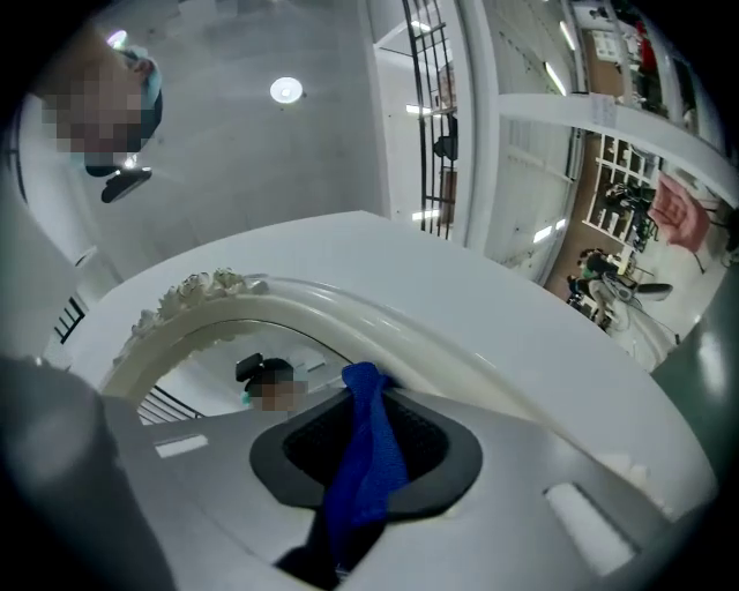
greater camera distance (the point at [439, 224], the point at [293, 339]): The point at [439, 224].
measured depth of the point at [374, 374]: 4.3 inches.
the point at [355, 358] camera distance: 5.2 inches.
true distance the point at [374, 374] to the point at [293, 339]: 4.4 inches.
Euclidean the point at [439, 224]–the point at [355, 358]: 126.9 inches.
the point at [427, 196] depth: 107.1 inches.
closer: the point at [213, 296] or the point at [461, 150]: The point at [213, 296].
